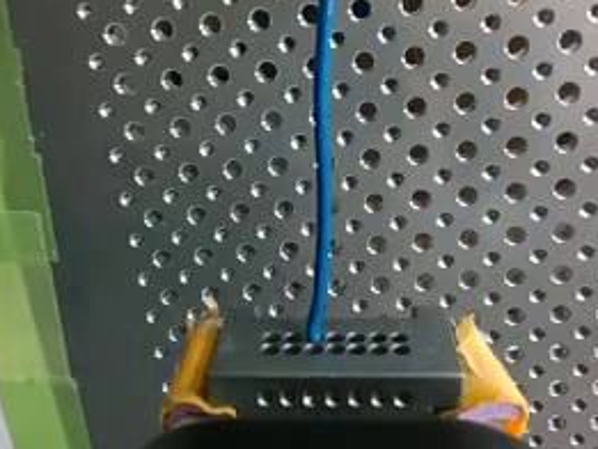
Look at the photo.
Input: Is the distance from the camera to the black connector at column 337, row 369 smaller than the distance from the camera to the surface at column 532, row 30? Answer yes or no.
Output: Yes.
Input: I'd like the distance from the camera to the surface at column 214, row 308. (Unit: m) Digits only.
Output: 0.329
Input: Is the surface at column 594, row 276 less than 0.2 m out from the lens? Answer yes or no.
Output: No.
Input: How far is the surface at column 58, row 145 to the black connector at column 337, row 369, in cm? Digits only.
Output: 23.6
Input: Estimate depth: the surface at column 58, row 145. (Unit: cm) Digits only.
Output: 30.9
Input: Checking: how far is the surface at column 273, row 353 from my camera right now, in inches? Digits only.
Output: 4.4
